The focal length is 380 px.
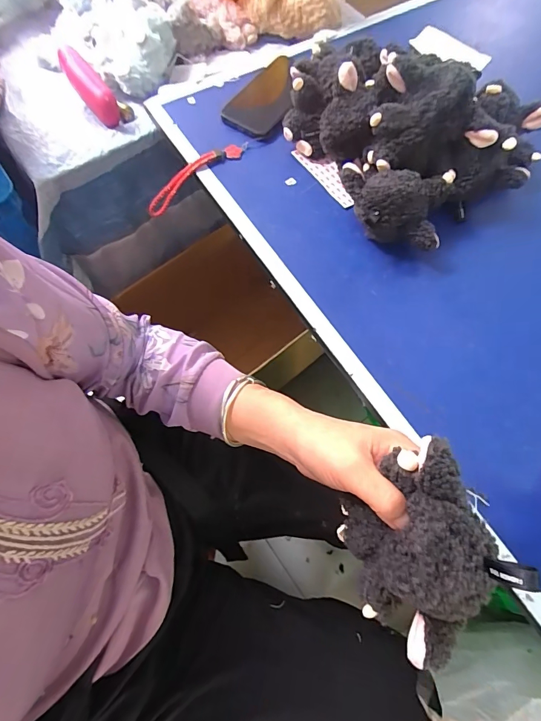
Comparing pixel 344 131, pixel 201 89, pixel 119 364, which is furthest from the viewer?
pixel 201 89

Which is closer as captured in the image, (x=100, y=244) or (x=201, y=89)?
(x=201, y=89)

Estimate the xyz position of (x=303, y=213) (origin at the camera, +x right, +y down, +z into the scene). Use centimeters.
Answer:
(4.2, -18.8, 48.7)

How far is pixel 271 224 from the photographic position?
0.479 m

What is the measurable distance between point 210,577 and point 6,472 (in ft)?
1.134

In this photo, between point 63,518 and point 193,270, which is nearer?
point 63,518

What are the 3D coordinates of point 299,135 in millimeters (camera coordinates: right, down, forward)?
(38, -294, 498)

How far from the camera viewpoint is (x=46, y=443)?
10.09 inches

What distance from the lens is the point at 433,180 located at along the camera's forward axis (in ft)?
1.442

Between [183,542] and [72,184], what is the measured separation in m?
0.508

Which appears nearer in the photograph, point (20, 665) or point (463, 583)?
point (463, 583)

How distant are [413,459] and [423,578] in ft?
0.229

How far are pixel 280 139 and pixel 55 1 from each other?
49.6cm

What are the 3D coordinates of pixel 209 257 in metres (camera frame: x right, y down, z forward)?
(-0.123, -0.206, 0.763)

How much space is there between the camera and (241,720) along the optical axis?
0.369 meters

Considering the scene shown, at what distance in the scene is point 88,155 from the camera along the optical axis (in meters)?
0.533

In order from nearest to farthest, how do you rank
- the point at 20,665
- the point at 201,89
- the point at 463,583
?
the point at 463,583
the point at 20,665
the point at 201,89

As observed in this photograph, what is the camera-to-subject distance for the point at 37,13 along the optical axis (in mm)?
642

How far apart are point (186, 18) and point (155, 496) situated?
0.673 m

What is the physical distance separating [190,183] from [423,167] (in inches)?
15.56

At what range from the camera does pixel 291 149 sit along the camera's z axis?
51.8cm

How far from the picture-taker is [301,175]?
0.514m

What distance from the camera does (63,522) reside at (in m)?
0.263
